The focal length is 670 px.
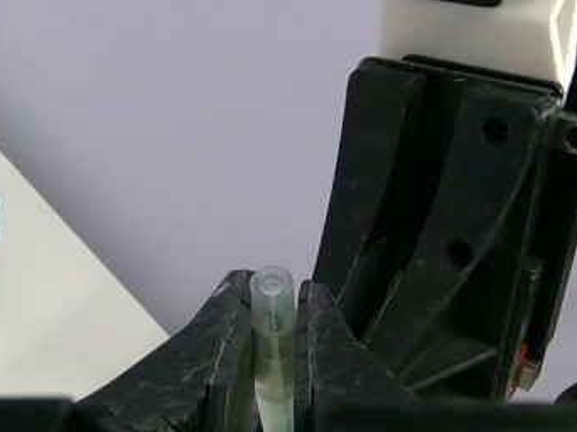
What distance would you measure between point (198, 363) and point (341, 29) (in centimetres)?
63.3

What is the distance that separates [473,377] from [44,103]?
0.700m

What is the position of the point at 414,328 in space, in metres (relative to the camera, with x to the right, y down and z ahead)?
(0.033, 0.029, 0.170)

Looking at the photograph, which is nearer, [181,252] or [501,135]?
[501,135]

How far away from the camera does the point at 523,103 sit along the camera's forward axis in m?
0.162

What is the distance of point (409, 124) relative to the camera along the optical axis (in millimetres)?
181

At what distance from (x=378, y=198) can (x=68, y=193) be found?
27.12 inches

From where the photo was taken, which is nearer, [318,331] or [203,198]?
[318,331]

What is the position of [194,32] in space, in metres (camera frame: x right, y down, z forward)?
(-0.101, -0.198, 0.720)

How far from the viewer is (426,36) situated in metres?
0.192

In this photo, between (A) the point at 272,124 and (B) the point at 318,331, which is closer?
(B) the point at 318,331

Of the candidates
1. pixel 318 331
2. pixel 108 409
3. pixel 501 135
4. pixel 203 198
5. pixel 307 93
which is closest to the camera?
pixel 108 409

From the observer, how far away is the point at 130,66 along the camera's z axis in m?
0.747

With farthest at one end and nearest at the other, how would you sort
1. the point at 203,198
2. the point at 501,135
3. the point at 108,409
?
1. the point at 203,198
2. the point at 501,135
3. the point at 108,409

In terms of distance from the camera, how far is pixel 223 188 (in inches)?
30.02

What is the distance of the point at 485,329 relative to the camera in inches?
7.52

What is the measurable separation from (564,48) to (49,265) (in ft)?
2.050

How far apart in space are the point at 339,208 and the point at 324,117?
0.539 metres

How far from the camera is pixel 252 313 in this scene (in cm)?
12.3

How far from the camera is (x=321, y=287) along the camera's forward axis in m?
0.137

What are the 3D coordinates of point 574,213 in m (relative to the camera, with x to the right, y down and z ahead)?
(0.081, -0.001, 0.186)

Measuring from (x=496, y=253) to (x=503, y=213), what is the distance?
0.064ft

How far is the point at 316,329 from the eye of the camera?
0.109m
